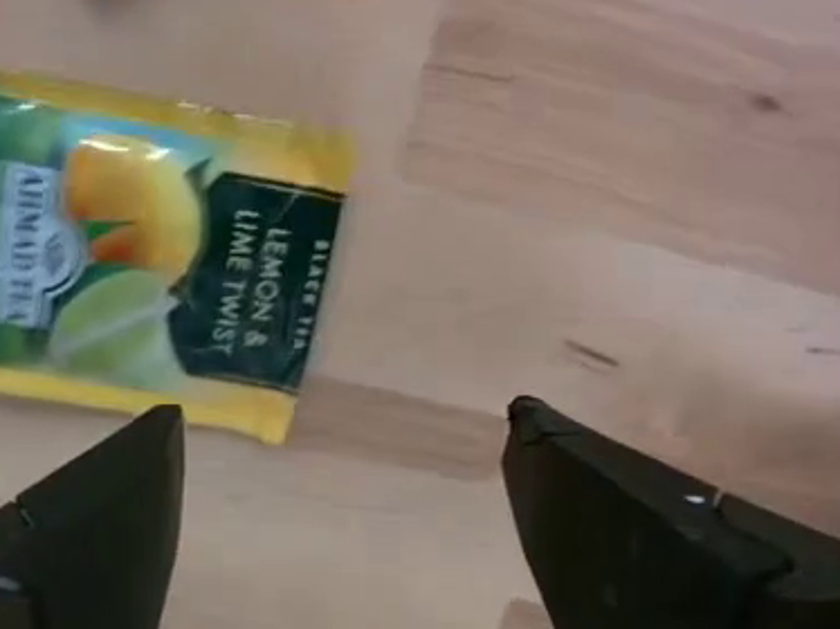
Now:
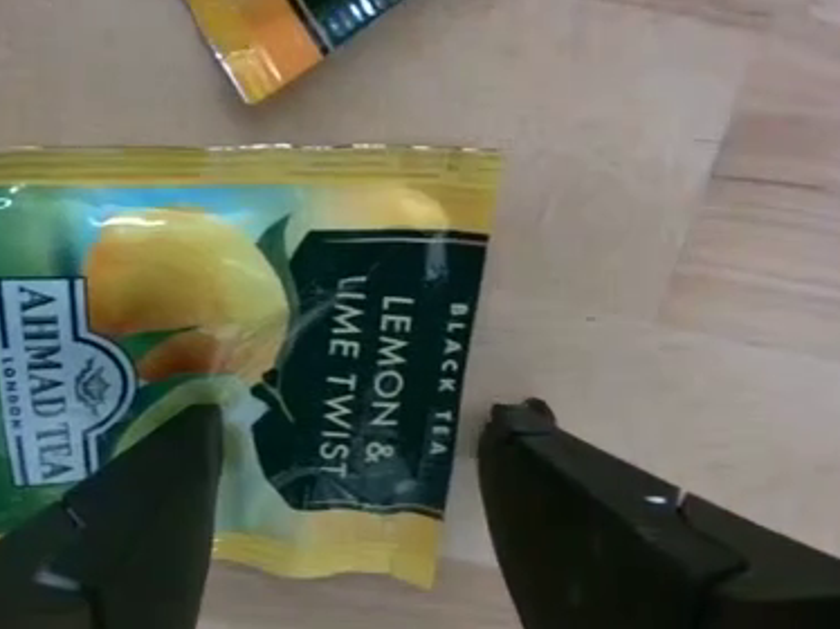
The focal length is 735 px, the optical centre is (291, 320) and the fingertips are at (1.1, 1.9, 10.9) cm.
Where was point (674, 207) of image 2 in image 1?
[404, 90]
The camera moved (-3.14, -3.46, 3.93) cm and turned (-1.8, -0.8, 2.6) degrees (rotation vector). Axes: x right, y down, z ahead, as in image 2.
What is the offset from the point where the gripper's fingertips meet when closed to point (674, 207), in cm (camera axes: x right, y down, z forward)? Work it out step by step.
In image 1: (404, 90)
Lens distortion: small
Corrected for the turn = (404, 90) rotated by (1.8, 0.8, -2.6) degrees = (405, 59)
Parallax in x = 405 - 674 = -269 px
Pixels from centre = 405 - 291 = 114 px
Depth = (focal length * move right - pixels from centre * move ahead) / parallax = (735 * (-3.14) - 114 * 3.93) / (-269) = (-2307.9 - 448.02) / (-269) = -2755.92 / (-269) = 10.2 cm
Right of the camera = (x - centre x) * depth / focal length = (674 - 291) * 10.2 / 735 = 5.3 cm
Down from the camera = (y - centre y) * depth / focal length = (207 - 320) * 10.2 / 735 = -1.6 cm
From the fingertips = (right, down, depth) - fingertips = (5.3, -1.6, 10.2) - (1.1, 1.9, 10.9) = (4.2, -3.5, -0.7) cm
Between the fingers? no
